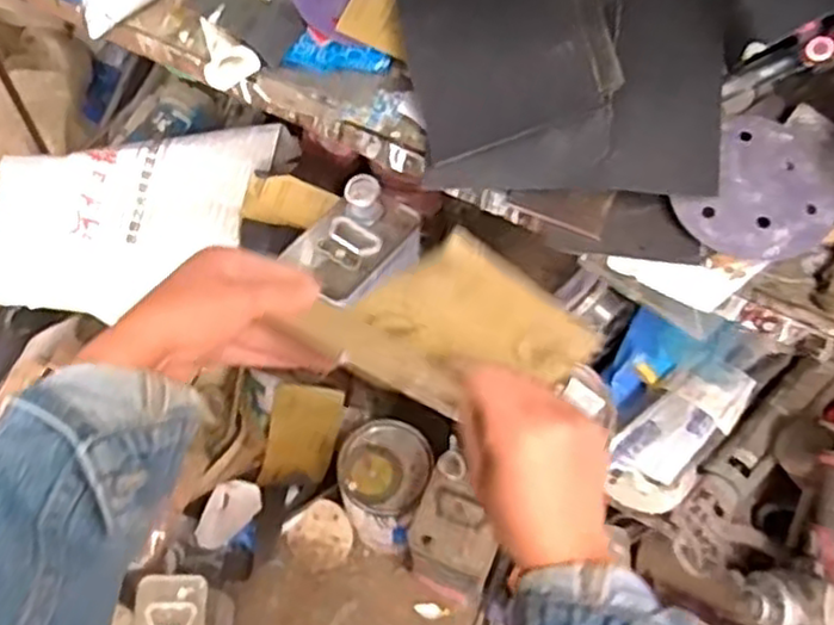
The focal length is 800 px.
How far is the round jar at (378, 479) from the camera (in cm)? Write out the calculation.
Endpoints: (384, 419), (384, 555)
True span ≈ 23.8 cm
Apparent span = 555 − 419 = 136 px
Depth = focal length × true span / apparent span = 800 × 23.8 / 136 = 140.0 cm
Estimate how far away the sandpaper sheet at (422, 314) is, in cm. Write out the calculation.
Endpoints: (283, 324), (598, 350)
True span ≈ 20.9 cm
Apparent span = √((598 − 283)² + (350 − 324)²) = 316 px
Depth = focal length × true span / apparent span = 800 × 20.9 / 316 = 52.9 cm
